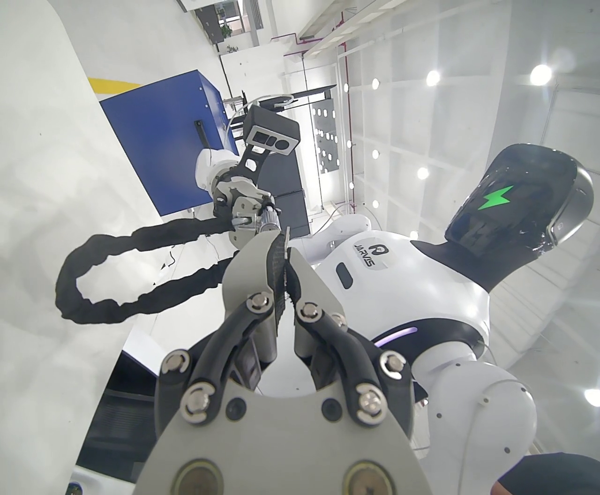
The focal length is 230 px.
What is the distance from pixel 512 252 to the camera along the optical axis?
1.207ft

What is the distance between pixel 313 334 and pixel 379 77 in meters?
6.46

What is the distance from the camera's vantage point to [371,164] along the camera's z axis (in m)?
5.95

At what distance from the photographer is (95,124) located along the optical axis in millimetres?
452

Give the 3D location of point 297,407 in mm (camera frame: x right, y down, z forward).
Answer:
(3, 41, 58)

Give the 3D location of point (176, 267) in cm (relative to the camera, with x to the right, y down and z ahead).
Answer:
(-92.6, 13.9, 187.5)

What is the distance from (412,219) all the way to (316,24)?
17.843ft

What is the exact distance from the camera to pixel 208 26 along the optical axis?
4810mm

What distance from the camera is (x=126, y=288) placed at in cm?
42.8

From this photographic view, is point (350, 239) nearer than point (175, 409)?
No

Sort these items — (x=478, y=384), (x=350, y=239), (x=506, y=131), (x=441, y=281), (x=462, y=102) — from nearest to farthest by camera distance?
(x=478, y=384) < (x=441, y=281) < (x=350, y=239) < (x=506, y=131) < (x=462, y=102)

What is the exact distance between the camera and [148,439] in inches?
25.97

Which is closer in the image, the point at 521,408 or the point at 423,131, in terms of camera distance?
the point at 521,408

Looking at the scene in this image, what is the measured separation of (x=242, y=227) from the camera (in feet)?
0.76

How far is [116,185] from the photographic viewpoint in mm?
480

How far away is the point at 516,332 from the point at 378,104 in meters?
5.26

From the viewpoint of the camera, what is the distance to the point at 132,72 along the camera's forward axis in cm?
183.2

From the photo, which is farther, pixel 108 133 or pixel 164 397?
pixel 108 133

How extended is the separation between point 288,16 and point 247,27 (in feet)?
3.54

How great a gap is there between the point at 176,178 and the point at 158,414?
0.87 metres

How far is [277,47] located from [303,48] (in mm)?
730

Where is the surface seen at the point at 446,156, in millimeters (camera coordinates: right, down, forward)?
(2845, -1693, 3861)

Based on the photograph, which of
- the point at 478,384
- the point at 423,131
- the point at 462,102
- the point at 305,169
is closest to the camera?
the point at 478,384
